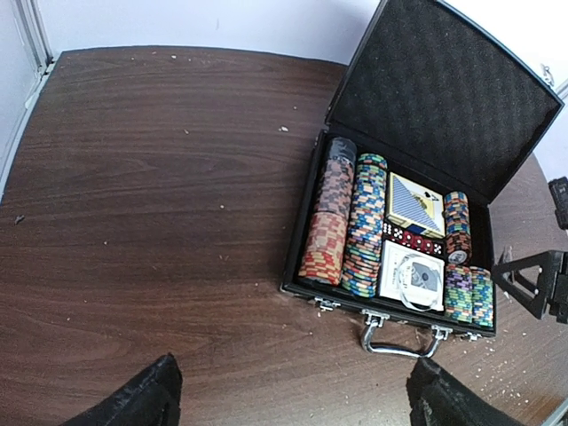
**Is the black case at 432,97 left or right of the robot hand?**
right

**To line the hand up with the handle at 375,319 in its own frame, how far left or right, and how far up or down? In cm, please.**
right: 8.3 cm, down: 12.2 cm

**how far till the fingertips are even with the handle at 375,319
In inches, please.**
~6.2 in

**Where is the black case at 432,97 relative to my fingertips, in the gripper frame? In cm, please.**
right: 17.2 cm, up: 9.6 cm, forward: 29.7 cm

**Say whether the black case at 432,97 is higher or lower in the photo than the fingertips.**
higher

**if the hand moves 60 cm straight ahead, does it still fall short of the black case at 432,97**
no

